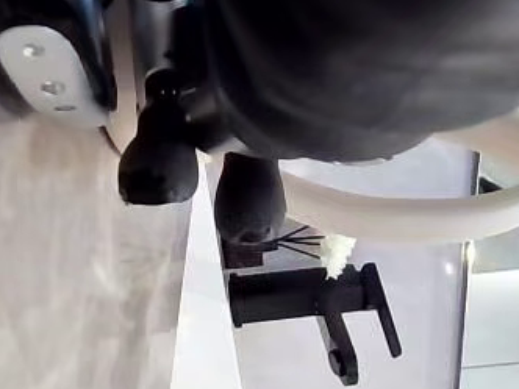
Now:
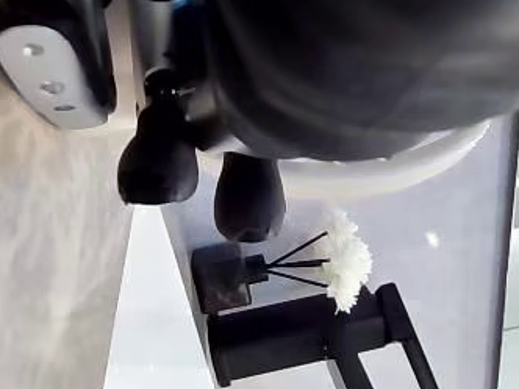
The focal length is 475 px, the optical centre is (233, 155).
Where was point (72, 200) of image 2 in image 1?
hidden
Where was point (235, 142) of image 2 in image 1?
on the gripper
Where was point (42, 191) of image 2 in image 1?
hidden
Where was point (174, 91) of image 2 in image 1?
on the gripper
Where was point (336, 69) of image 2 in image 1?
on the gripper
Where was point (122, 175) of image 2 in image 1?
on the gripper
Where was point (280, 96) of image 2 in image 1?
on the gripper
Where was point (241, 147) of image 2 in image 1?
on the gripper
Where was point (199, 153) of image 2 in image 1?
on the gripper
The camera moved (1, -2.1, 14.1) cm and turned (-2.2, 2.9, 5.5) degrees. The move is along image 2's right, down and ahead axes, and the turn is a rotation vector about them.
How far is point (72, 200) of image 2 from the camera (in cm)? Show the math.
In image 1: hidden, so can't triangulate
Estimated depth ≈ 16.6 cm
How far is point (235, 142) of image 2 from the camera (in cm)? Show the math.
In image 1: it moves with the camera, so can't triangulate
Estimated depth ≈ 10.6 cm
